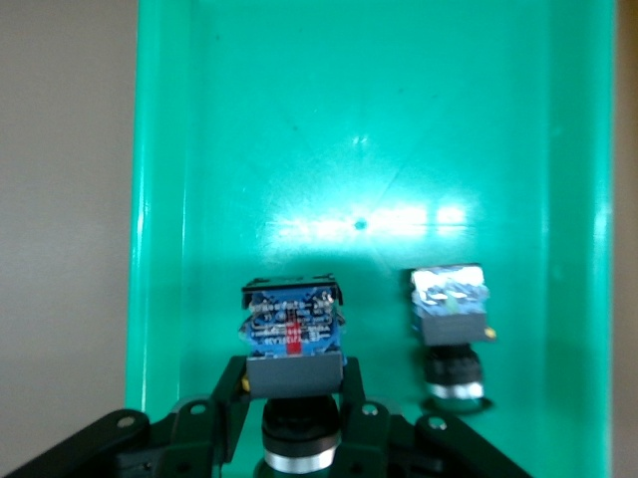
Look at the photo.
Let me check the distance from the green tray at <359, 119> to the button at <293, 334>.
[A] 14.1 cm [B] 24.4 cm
A
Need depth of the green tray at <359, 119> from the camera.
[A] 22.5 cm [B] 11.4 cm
A
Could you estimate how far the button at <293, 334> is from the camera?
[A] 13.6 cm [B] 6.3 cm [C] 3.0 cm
A
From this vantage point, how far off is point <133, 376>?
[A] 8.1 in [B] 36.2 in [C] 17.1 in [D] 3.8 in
A
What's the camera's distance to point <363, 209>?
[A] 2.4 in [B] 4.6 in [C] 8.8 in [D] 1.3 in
C
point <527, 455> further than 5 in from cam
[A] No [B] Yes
B
